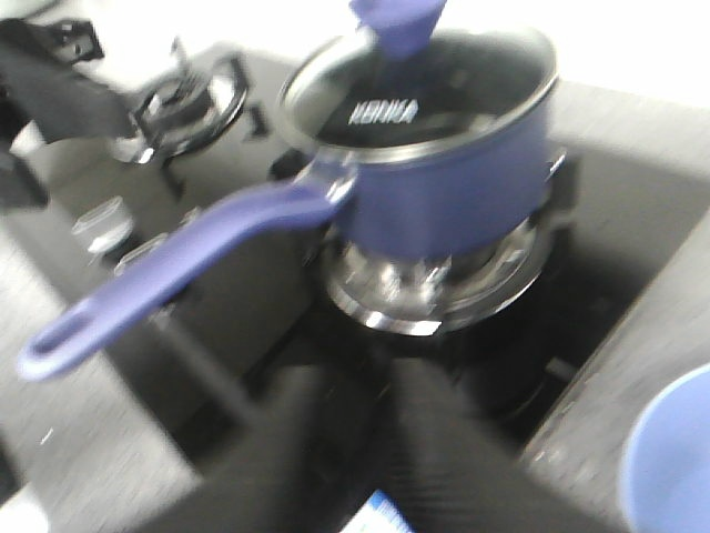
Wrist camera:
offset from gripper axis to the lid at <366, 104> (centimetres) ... right 0.7, up 4.2
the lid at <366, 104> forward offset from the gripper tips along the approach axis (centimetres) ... 22.5
